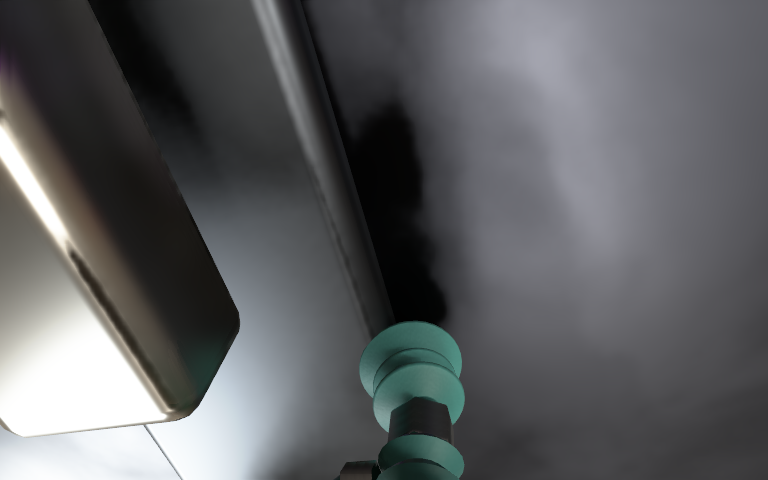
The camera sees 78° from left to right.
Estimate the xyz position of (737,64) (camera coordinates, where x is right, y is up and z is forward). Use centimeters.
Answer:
(6.7, 3.3, 9.0)

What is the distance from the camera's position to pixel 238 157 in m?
0.09

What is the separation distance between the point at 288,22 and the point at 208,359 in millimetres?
58

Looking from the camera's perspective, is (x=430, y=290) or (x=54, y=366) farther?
(x=430, y=290)

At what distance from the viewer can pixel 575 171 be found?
10.3cm

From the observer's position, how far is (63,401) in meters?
0.07

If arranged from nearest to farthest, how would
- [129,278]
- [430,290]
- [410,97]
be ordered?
[129,278], [410,97], [430,290]

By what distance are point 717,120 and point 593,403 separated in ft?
0.27

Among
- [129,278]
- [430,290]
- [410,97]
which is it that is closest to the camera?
[129,278]

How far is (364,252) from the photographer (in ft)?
0.34

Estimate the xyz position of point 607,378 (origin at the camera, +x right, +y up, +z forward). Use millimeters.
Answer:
(61, -38, 130)

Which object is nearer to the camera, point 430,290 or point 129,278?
point 129,278

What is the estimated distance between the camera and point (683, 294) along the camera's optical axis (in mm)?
116

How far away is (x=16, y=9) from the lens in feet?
0.18

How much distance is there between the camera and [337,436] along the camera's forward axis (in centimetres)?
12.9

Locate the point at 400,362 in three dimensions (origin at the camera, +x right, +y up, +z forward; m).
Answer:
(0.004, -0.027, 0.105)

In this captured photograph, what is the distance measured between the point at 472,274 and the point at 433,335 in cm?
1.8

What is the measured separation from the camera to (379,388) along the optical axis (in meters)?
0.10

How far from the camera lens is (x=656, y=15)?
0.09 m

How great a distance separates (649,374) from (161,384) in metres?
0.12

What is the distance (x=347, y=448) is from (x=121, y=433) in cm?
8.4

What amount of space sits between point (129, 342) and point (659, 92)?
0.10 metres

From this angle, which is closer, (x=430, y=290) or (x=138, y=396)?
(x=138, y=396)
